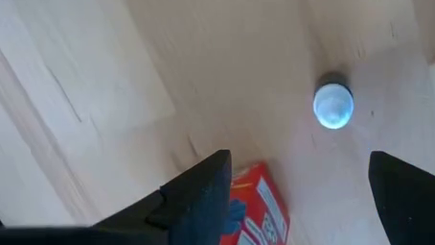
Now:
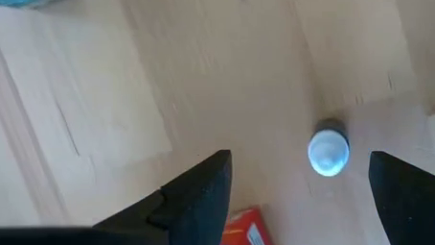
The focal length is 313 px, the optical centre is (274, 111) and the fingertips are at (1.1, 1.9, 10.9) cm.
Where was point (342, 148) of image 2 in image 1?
[348, 101]
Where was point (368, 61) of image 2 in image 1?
[370, 11]
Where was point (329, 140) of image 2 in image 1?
[334, 94]
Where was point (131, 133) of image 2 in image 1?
[131, 96]
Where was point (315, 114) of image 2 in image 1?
[317, 69]
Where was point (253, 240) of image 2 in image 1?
[262, 192]
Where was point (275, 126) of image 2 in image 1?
[277, 82]
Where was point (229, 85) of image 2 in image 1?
[228, 44]
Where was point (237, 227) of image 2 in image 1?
[246, 181]
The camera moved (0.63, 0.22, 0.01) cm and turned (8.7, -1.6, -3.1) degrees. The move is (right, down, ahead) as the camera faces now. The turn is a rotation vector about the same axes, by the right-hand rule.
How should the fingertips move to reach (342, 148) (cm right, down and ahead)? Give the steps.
Same point in image 1: (348, 101)
Lens distortion: small
With the camera's turn undone = (348, 101) rotated by (-8.7, 1.6, 3.1) degrees = (357, 153)
Shift in x = 357 − 342 = 15 px
Pixels from centre = 357 − 274 = 83 px
Depth = (focal length × move right − pixels from centre × move ahead) ÷ shift = (313 × 0.63 − 83 × 0.01) ÷ 15 = (197.19 − 0.83) ÷ 15 = 196.36 ÷ 15 = 13.1 cm
Right of the camera = (x − centre x) × depth ÷ focal length = (342 − 274) × 13.1 ÷ 313 = 2.8 cm
Down from the camera = (y − centre y) × depth ÷ focal length = (148 − 111) × 13.1 ÷ 313 = 1.5 cm
From the fingertips = (right, down, depth) − fingertips = (2.8, 1.5, 13.1) − (1.1, 1.9, 10.9) = (1.7, -0.4, 2.2) cm
Between the fingers? no
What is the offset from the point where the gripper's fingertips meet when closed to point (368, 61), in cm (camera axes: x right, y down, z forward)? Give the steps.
Same point in image 1: (370, 11)
Lens distortion: small
With the camera's turn undone = (370, 11) rotated by (-8.7, 1.6, 3.1) degrees = (380, 66)
Shift in x = 380 − 368 = 12 px
Pixels from centre = 380 − 274 = 106 px
Depth = (focal length × move right − pixels from centre × move ahead) ÷ shift = (313 × 0.63 − 106 × 0.01) ÷ 12 = (197.19 − 1.06) ÷ 12 = 196.13 ÷ 12 = 16.3 cm
Right of the camera = (x − centre x) × depth ÷ focal length = (368 − 274) × 16.3 ÷ 313 = 4.9 cm
Down from the camera = (y − centre y) × depth ÷ focal length = (61 − 111) × 16.3 ÷ 313 = -2.6 cm
From the fingertips = (right, down, depth) − fingertips = (4.9, -2.6, 16.3) − (1.1, 1.9, 10.9) = (3.8, -4.5, 5.4) cm
Between the fingers? no
